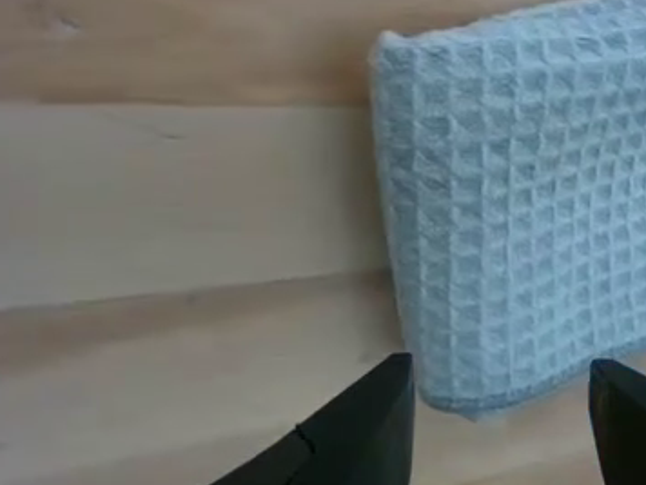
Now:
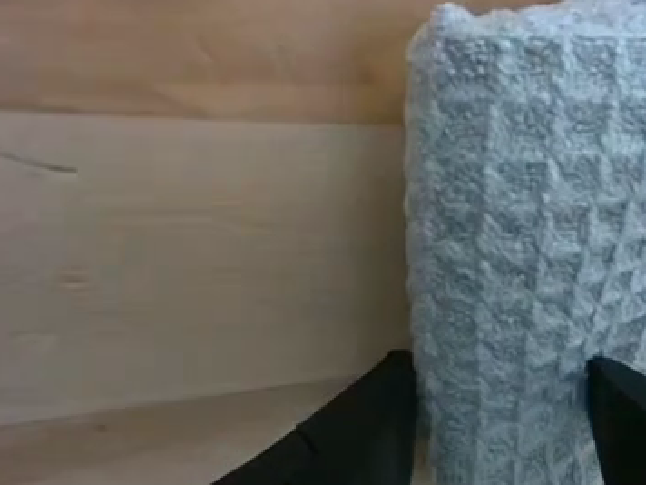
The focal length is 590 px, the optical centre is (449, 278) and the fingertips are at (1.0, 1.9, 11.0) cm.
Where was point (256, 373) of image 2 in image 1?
[286, 267]
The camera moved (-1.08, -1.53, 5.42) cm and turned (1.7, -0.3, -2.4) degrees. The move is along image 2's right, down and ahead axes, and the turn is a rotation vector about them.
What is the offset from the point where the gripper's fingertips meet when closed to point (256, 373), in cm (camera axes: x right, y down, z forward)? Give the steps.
In image 1: (286, 267)
Lens distortion: small
With the camera's turn undone = (286, 267) rotated by (-1.7, 0.3, 2.4) degrees = (290, 278)
Parallax in y = 278 - 373 = -95 px
Pixels from centre = 278 - 278 = 0 px
Depth = (focal length * move down - pixels from centre * move ahead) / parallax = (590 * (-1.53) - 0 * 5.42) / (-95) = (-902.7 - 0) / (-95) = -902.7 / (-95) = 9.5 cm
Right of the camera = (x - centre x) * depth / focal length = (256 - 449) * 9.5 / 590 = -3.1 cm
Down from the camera = (y - centre y) * depth / focal length = (373 - 278) * 9.5 / 590 = 1.5 cm
From the fingertips = (right, down, depth) - fingertips = (-3.1, 1.5, 9.5) - (1.0, 1.9, 11.0) = (-4.1, -0.4, -1.5) cm
Between the fingers? maybe
